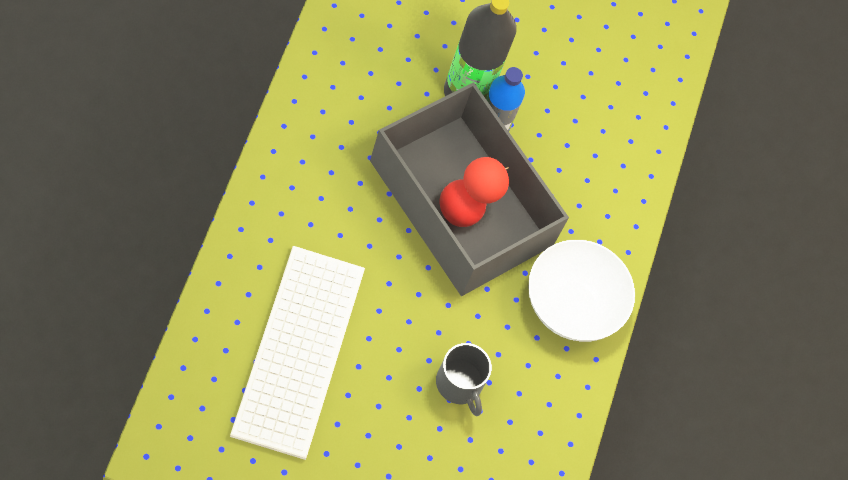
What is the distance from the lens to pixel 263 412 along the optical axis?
290.1cm

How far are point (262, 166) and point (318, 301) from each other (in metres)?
0.278

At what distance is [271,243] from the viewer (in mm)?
3045

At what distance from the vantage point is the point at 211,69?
12.743 feet

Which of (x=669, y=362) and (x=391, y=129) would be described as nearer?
(x=391, y=129)

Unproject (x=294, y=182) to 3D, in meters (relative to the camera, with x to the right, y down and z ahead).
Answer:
(-0.228, -0.101, 3.100)

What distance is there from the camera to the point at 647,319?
12.476ft

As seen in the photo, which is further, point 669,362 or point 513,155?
point 669,362

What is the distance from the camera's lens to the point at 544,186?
3038 millimetres

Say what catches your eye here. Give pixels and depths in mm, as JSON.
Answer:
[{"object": "keyboard", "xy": [298, 353], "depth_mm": 2955}]

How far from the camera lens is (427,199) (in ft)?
9.818

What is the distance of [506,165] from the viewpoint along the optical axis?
123.21 inches

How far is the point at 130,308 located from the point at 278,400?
81.1 centimetres

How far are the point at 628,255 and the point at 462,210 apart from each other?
1.065ft

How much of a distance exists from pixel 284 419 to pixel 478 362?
34.4 centimetres

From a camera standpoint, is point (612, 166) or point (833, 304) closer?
point (612, 166)

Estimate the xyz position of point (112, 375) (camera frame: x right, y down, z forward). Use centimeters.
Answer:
(-63.1, 27.4, 356.3)

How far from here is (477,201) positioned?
120.14 inches
